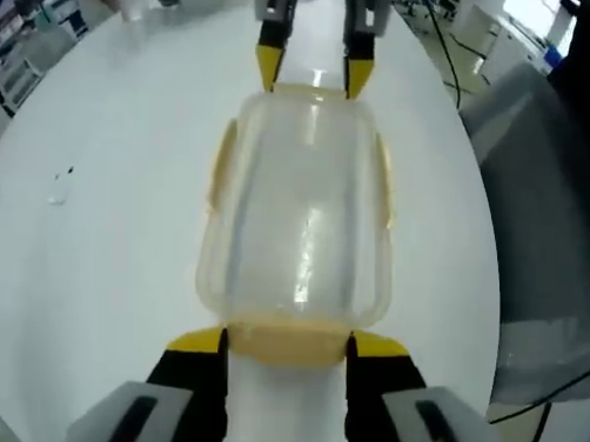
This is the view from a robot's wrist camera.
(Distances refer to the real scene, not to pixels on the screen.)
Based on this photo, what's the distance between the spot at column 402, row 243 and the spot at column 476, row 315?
0.124 meters.
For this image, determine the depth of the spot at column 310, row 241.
0.184 meters.
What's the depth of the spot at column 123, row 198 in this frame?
0.237 meters.
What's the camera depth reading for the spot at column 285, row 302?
0.165 meters.
